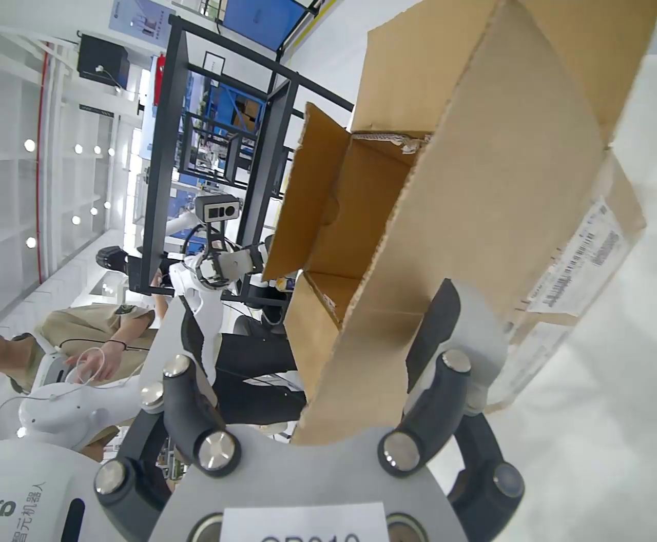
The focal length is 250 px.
What distance is the spot at pixel (300,286) from the camera at? (Unit: centimetres) 43.9
I'd like the distance from the camera to the spot at pixel (60,356). (Unit: centimetres) 74.3
The spot at pixel (229,401) and the spot at pixel (214,209): which is further from the camera? spot at pixel (229,401)
Check whether the distance from the camera to the spot at pixel (198,263) is below 110 cm. yes
Quick one: depth of the spot at pixel (209,294)? (Unit: centimetres) 49.2
camera to the spot at pixel (355,111) distance pls
(Unit: centimetres) 33.8
